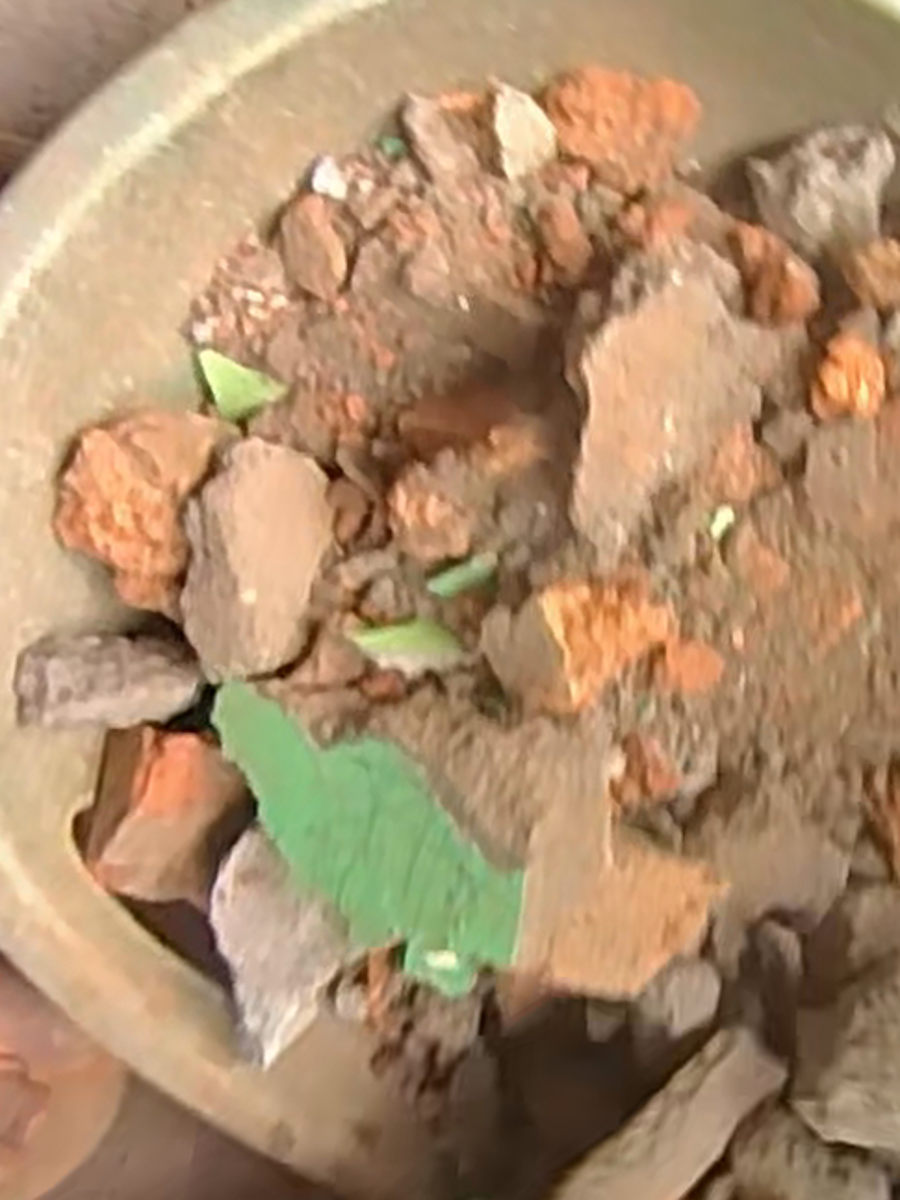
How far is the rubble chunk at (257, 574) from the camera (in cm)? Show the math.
Endpoints: (265, 438), (244, 680)
Physical size ~ 8.1 cm
Size in pixels = sqrt((265 - 244)**2 + (680 - 438)**2) = 243 px
Focal length ~ 1340 px
Distance from the camera = focal length * physical size / size in pixels = 1340 * 8.1 / 243 = 44.7 cm
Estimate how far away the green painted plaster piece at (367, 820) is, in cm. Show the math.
Endpoints: (220, 686), (504, 969)
Physical size ~ 12.0 cm
Size in pixels = sqrt((504 - 220)**2 + (969 - 686)**2) = 401 px
Distance from the camera = focal length * physical size / size in pixels = 1340 * 12.0 / 401 = 40.1 cm
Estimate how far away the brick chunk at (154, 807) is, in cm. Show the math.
Endpoints: (164, 729), (164, 907)
Physical size ~ 5.9 cm
Size in pixels = 907 - 729 = 178 px
Distance from the camera = focal length * physical size / size in pixels = 1340 * 5.9 / 178 = 44.4 cm
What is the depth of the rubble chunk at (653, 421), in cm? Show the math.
Endpoints: (748, 324), (568, 520)
Physical size ~ 8.3 cm
Size in pixels = sqrt((748 - 568)**2 + (520 - 324)**2) = 266 px
Distance from the camera = focal length * physical size / size in pixels = 1340 * 8.3 / 266 = 41.8 cm
